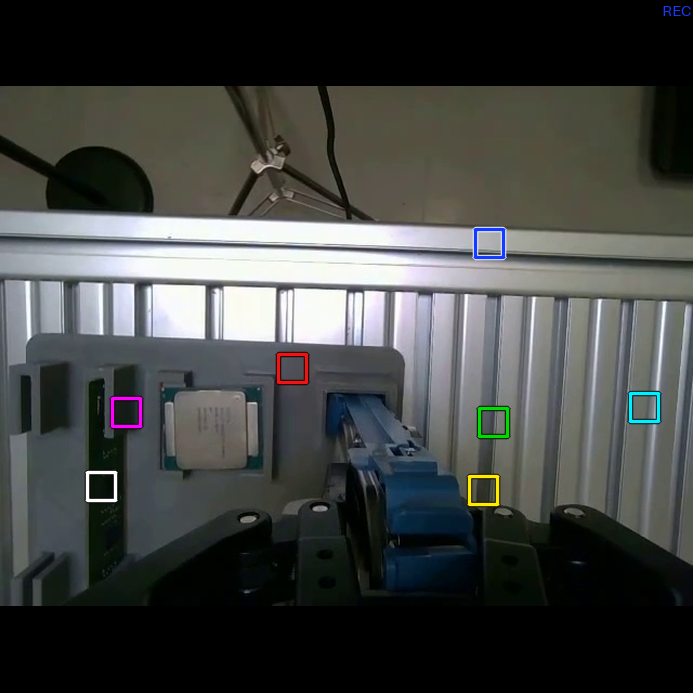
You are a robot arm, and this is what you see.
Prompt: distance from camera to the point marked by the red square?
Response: 0.239 metres.

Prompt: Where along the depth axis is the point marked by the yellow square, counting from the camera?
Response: 0.253 metres.

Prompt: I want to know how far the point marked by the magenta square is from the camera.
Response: 0.225 metres.

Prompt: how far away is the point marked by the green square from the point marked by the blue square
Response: 0.105 metres.

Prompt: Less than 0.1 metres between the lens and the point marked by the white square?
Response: No.

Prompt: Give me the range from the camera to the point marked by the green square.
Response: 0.253 metres.

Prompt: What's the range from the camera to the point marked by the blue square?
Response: 0.251 metres.

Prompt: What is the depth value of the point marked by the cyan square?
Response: 0.257 metres.

